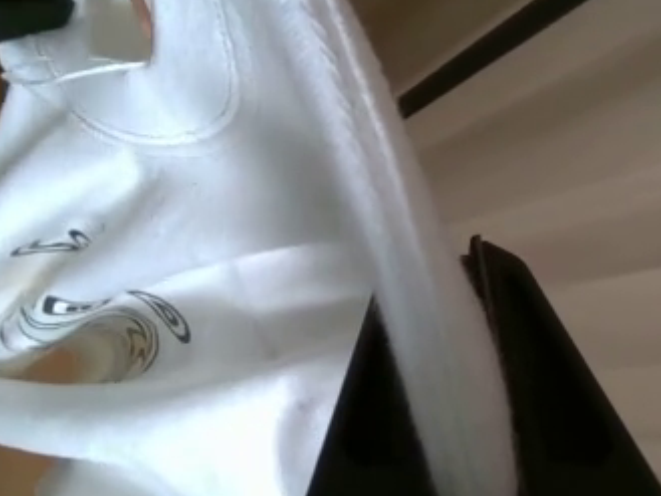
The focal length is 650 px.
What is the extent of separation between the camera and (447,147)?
1.027 m

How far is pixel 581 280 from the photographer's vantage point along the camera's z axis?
1.029 metres

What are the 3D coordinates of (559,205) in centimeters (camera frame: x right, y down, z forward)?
(34.8, -6.3, 94.5)

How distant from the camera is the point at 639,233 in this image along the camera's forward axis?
0.874 meters

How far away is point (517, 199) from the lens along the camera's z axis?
99.9 cm

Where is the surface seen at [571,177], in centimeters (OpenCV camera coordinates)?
(34.5, -9.9, 89.0)

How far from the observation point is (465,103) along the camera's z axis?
0.923 metres

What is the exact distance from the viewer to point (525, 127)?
0.884m

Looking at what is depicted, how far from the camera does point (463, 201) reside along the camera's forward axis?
108.7 centimetres

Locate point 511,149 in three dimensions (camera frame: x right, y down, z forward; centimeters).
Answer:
(26.9, -14.3, 93.3)

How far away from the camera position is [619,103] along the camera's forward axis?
2.471ft

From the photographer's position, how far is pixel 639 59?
0.699 meters
